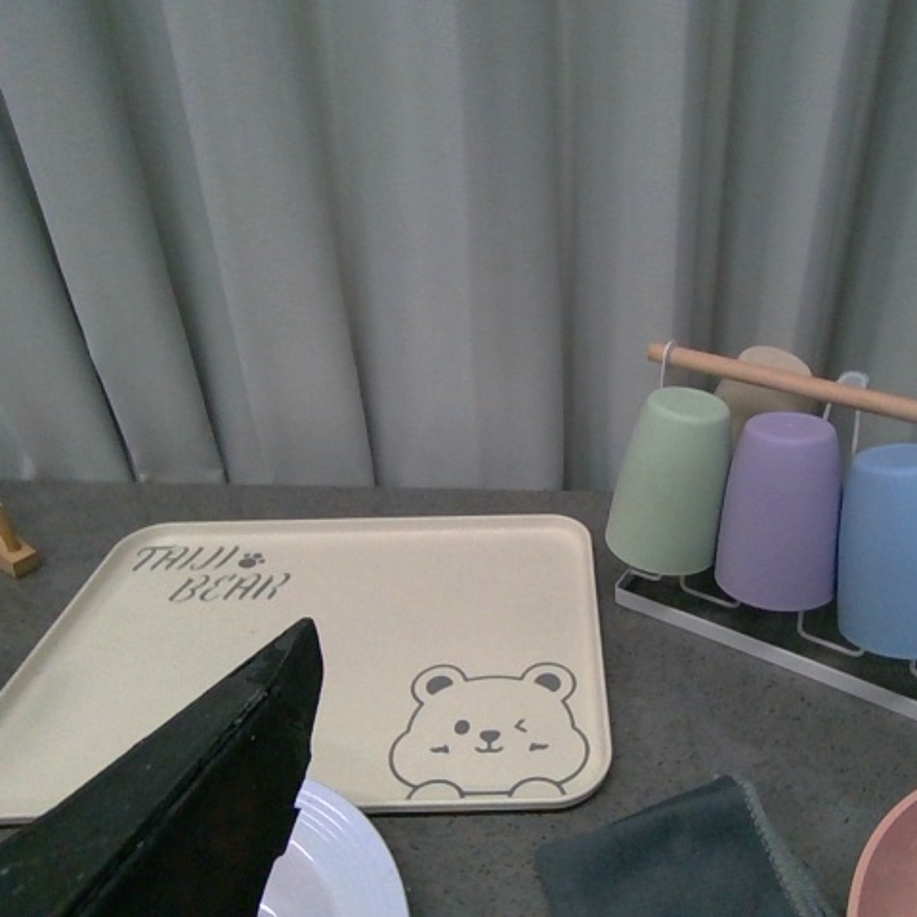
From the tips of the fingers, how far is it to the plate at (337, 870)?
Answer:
My estimate: 32.8 cm.
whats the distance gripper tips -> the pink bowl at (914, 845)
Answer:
29.2 cm.
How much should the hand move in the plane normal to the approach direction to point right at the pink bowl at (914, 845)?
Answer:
Shift 14.1 cm right and 22.6 cm down.
